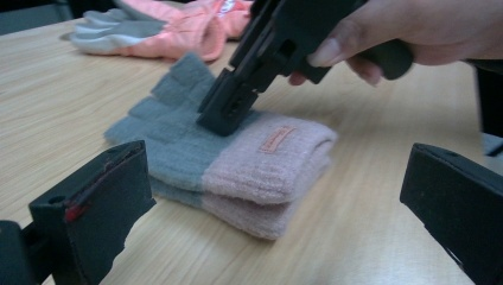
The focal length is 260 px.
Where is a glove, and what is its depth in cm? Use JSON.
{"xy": [121, 32], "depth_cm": 31.4}
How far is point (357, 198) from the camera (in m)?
0.168
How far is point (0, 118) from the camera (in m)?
0.224
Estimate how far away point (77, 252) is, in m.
0.056
